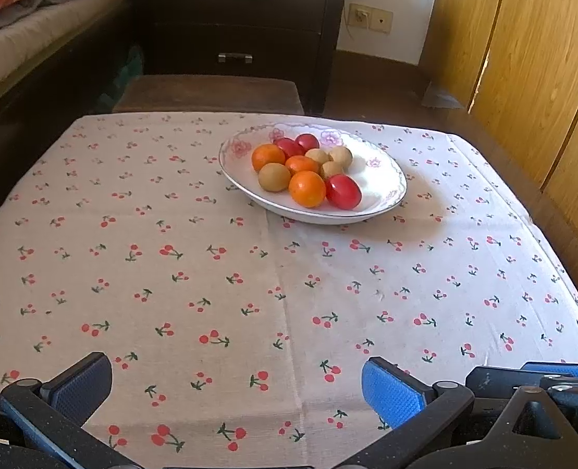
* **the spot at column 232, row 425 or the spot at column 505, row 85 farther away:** the spot at column 505, row 85
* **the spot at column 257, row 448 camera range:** 19.3 centimeters
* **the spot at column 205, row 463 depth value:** 18.1 centimeters
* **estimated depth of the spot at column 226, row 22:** 93.4 centimeters
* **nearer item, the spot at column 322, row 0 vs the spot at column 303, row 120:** the spot at column 303, row 120
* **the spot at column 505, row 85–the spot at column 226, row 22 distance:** 78.5 centimeters
